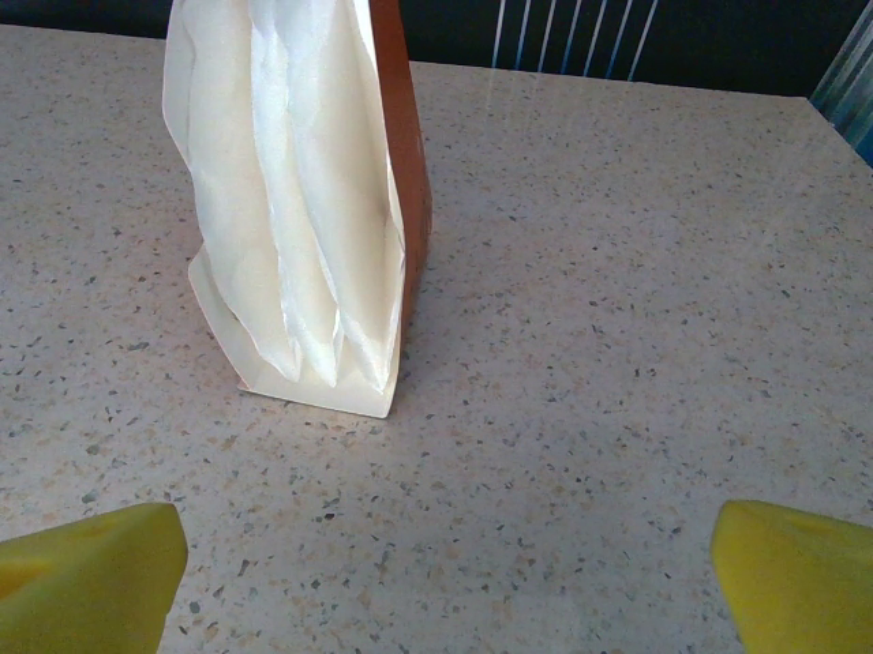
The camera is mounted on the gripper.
To be in line with the filters @ 287,205, the fingertips should slide 4.5 cm to the left.
To line the gripper up with the filters @ 287,205 in its own frame, it must move 3.7 cm up.
Along the tool axis, the filters @ 287,205 sits beyond the tool tip by 8.4 cm.
